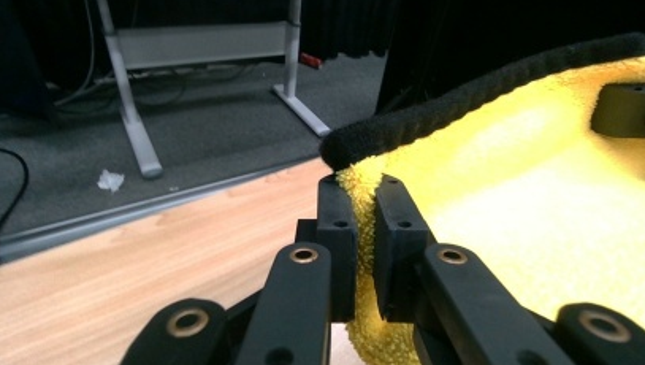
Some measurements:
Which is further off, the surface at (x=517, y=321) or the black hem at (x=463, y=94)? The black hem at (x=463, y=94).
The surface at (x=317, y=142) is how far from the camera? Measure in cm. 151.6 cm.
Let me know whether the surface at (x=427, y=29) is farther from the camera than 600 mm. Yes.
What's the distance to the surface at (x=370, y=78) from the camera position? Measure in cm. 211.8 cm.
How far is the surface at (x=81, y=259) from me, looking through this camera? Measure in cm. 28.7 cm.
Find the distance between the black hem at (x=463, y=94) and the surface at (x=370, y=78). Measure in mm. 2099 mm.
